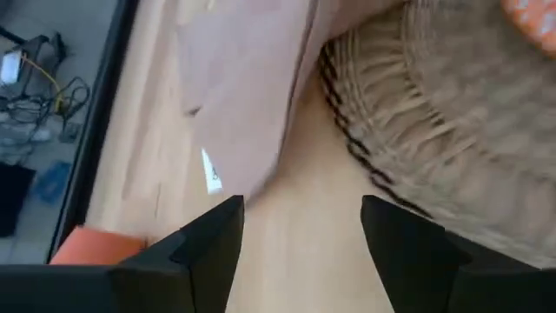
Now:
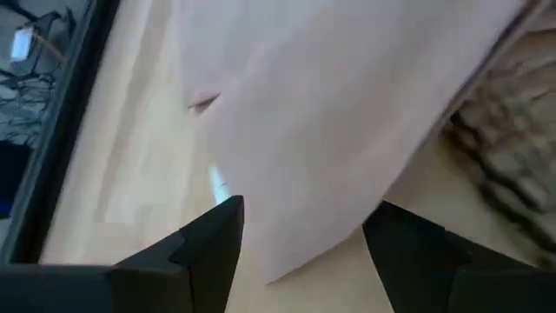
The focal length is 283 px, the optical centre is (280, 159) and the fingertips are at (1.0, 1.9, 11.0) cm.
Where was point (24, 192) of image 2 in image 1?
[69, 183]
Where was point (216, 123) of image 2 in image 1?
[202, 123]
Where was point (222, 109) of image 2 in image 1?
[206, 114]
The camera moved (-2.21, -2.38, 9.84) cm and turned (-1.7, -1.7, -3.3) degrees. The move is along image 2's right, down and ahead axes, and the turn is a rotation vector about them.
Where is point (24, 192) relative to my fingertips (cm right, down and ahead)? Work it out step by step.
Same point in image 1: (69, 183)
Lens distortion: small
With the camera's turn undone = (69, 183) rotated by (1.7, 1.7, 3.3) degrees = (81, 162)
Parallax in x = 81 - 24 = 57 px
Pixels from centre = 81 - 280 = -199 px
Depth = (focal length · move right - pixels from centre · move ahead) / parallax = (283 · (-2.21) - (-199) · 9.84) / 57 = (-625.43 - (-1958.16)) / 57 = 1332.73 / 57 = 23.4 cm
Right of the camera ≈ -21.5 cm
Down from the camera ≈ 2.8 cm
Offset = (right, down, depth) - fingertips = (-21.5, 2.8, 23.4) - (1.0, 1.9, 11.0) = (-22.5, 0.9, 12.4) cm
If I closed now, would that point be between the fingertips? no
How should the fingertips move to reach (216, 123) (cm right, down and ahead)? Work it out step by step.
Same point in image 1: (202, 123)
Lens distortion: small, but the shift is too small to rely on once the turn is undone
Estimated depth ≈ 17.6 cm
Right of the camera = (x - centre x) · depth / focal length = (216 - 280) · 17.6 / 283 = -4.0 cm
Down from the camera = (y - centre y) · depth / focal length = (123 - 159) · 17.6 / 283 = -2.2 cm
Offset = (right, down, depth) - fingertips = (-4.0, -2.2, 17.6) - (1.0, 1.9, 11.0) = (-5.0, -4.1, 6.6) cm
If I closed now, would that point be between the fingertips? no
